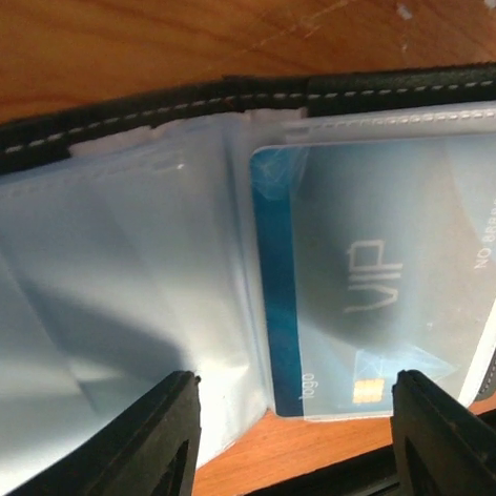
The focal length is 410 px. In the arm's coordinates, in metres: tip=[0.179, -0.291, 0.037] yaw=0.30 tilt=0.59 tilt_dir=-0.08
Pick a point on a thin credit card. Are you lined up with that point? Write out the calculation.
Thin credit card: pixel (389, 241)
Going straight down, the gripper lands at: (267, 356)
Offset right in the image: about 0.024 m
Offset up in the image: about 0.034 m
Image right, in the arm's axes = (cos(yaw), sin(yaw)) = (cos(0.30), sin(0.30)) = (0.955, 0.296)
Image up, in the arm's axes = (-sin(yaw), cos(yaw)) = (-0.296, 0.955)
Move = offset right * image right + offset up * image up = 0.024 * (0.955, 0.296) + 0.034 * (-0.296, 0.955) = (0.013, 0.040) m
Goal = tip + move = (0.179, -0.291) + (0.013, 0.040) = (0.192, -0.251) m
Length of the move = sqrt(0.013^2 + 0.040^2) = 0.042 m
Lined up (within 0.02 m)? 0.042 >= 0.02, so no
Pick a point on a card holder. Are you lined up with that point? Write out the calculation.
Card holder: pixel (129, 241)
Going straight down, the gripper lands at: (267, 356)
Offset right in the image: about -0.022 m
Offset up in the image: about 0.039 m
Image right, in the arm's axes = (cos(yaw), sin(yaw)) = (cos(0.30), sin(0.30)) = (0.955, 0.296)
Image up, in the arm's axes = (-sin(yaw), cos(yaw)) = (-0.296, 0.955)
Move = offset right * image right + offset up * image up = -0.022 * (0.955, 0.296) + 0.039 * (-0.296, 0.955) = (-0.033, 0.031) m
Goal = tip + move = (0.179, -0.291) + (-0.033, 0.031) = (0.146, -0.260) m
Length of the move = sqrt((-0.033)^2 + 0.031^2) = 0.045 m
Lined up (within 0.02 m)? 0.045 >= 0.02, so no
